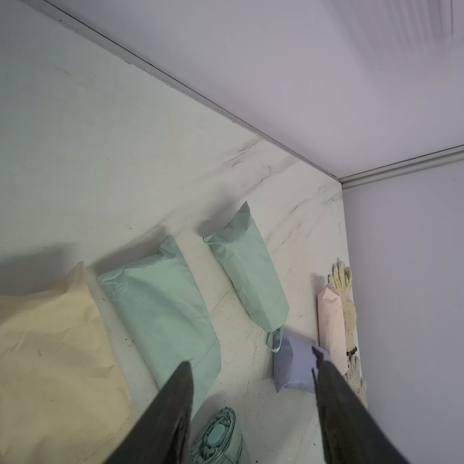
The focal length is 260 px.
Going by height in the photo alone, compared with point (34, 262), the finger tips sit lower.
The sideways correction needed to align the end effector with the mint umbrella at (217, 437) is 5 cm left.
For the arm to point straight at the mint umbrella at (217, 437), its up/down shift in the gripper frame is 25 cm down.
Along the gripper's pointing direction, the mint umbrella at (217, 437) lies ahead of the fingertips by 10 cm.
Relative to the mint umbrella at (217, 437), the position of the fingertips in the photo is higher.
